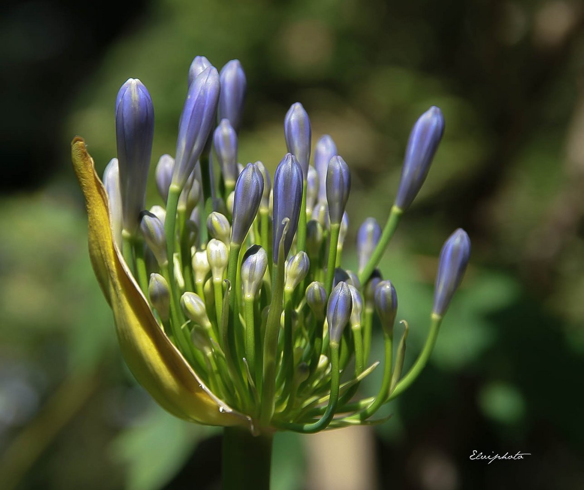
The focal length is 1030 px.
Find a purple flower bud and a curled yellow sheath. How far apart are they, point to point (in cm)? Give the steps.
Purple flower bud: pixel (133, 147), depth: about 18.8 cm
Curled yellow sheath: pixel (139, 316), depth: about 18.5 cm
Difference across the image: about 3.1 cm
Depth difference = 18.8 - 18.5 = 0.3 cm
Distance = sqrt(difference across the image^2 + depth difference^2) = sqrt(3.1^2 + 0.3^2) = 3.1 cm
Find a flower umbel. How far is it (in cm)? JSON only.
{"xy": [250, 267], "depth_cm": 18.7}
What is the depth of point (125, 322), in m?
0.187
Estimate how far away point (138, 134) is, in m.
0.188
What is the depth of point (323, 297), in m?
0.192
